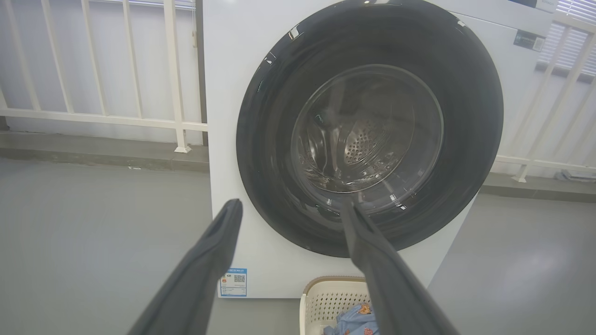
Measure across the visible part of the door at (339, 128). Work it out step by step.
Real size ~ 47.3 cm
Opposite edges: (237, 128), (501, 128)
Apparent size = 501 - 237 = 264 px
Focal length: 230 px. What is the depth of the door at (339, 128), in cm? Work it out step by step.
Depth = focal length * real size / apparent size = 230 * 47.3 / 264 = 41.2 cm
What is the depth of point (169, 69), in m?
1.159
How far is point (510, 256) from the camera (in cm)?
94.1
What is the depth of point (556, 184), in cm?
156.3
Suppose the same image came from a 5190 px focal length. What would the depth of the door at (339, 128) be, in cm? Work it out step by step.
Depth = focal length * real size / apparent size = 5190 * 47.3 / 264 = 929.9 cm
